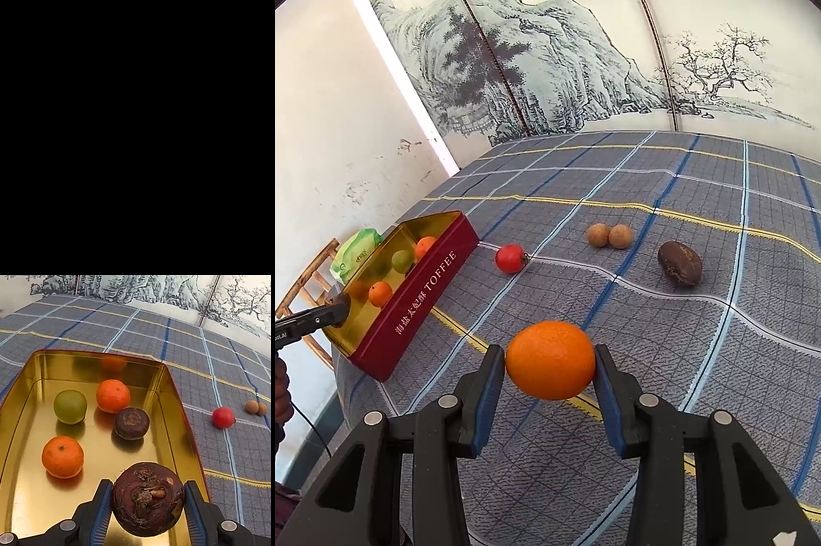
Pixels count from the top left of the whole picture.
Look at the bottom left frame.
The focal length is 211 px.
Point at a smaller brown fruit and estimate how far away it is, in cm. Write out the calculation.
Position in the image: (132, 423)
Opposite edges: (114, 423), (149, 425)
Span in the image = sqrt((149 - 114)^2 + (425 - 423)^2) = 35 px
Physical span: about 3.8 cm
Depth = focal length * physical span / span in the image = 211 * 3.8 / 35 = 22.9 cm
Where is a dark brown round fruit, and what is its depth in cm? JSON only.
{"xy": [147, 499], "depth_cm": 10.3}
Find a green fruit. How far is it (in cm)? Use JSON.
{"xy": [70, 406], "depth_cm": 20.7}
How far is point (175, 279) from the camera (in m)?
0.608
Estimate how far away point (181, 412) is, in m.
0.216
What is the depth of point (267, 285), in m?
0.554
